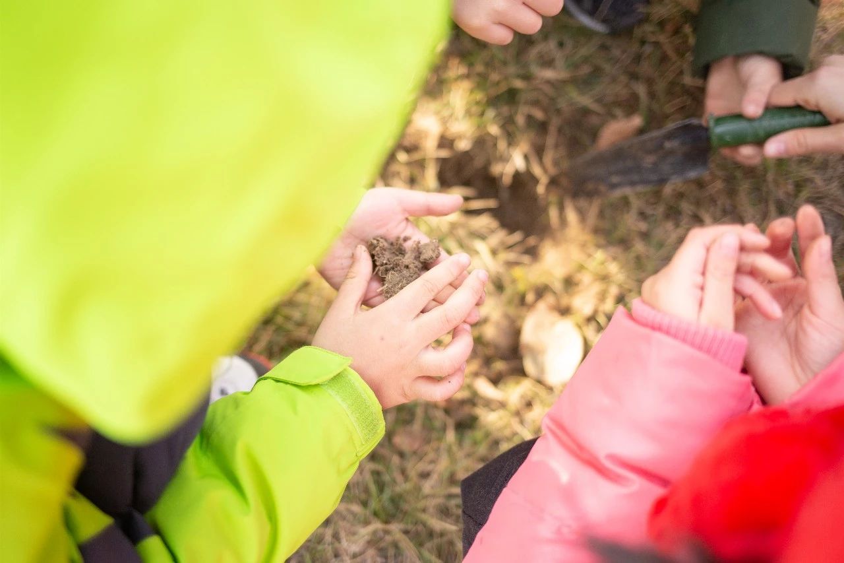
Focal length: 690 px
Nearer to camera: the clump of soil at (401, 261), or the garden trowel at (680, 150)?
the clump of soil

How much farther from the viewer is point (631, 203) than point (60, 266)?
about 52.2 centimetres

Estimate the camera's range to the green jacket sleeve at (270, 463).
about 44.8 centimetres

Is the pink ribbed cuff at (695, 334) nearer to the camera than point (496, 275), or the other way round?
the pink ribbed cuff at (695, 334)

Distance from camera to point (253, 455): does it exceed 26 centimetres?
yep

